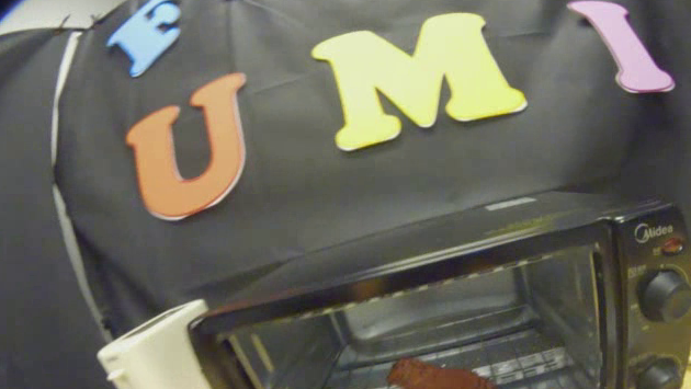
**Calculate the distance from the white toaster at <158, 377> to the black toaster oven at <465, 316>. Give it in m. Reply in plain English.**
Taking depth into account, the white toaster at <158, 377> and the black toaster oven at <465, 316> are 0.431 m apart.

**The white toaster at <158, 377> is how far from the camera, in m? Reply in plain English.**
The photo places the white toaster at <158, 377> at a depth of 0.390 m.

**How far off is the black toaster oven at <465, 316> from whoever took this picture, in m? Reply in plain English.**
From where the picture was taken, the black toaster oven at <465, 316> is about 0.378 m away.

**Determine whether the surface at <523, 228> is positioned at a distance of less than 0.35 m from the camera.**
yep

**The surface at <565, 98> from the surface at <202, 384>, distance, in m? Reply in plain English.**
A string stretched from the surface at <565, 98> to the surface at <202, 384> would measure 0.832 m.

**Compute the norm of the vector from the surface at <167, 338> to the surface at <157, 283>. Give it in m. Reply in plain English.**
The vector from the surface at <167, 338> to the surface at <157, 283> has a length of 0.307 m.

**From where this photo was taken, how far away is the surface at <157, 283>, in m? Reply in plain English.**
Relative to the camera, the surface at <157, 283> sits at a depth of 0.707 m.

